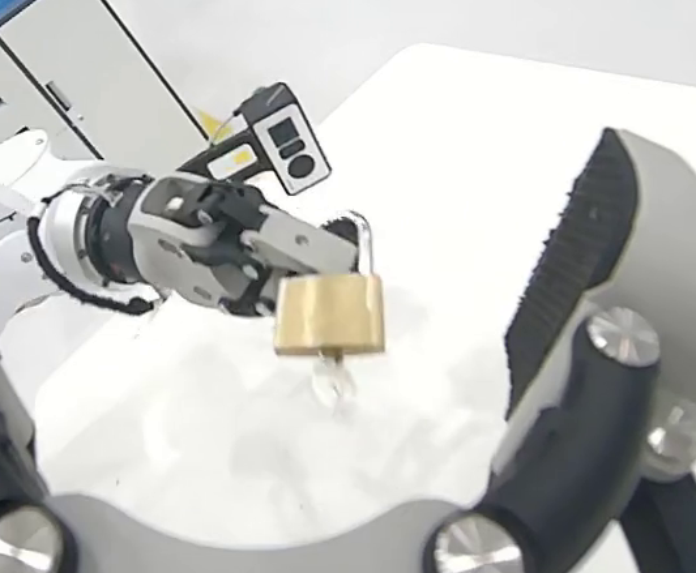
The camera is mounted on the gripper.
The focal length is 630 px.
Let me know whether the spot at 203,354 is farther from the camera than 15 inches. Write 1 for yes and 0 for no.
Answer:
1
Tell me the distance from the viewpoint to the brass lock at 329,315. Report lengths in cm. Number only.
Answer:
28.3
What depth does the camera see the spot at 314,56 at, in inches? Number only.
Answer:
100.2
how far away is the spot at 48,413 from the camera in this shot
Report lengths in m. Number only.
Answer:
0.642
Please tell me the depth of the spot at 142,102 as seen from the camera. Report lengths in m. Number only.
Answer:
2.110
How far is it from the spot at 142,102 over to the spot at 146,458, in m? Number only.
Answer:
1.850
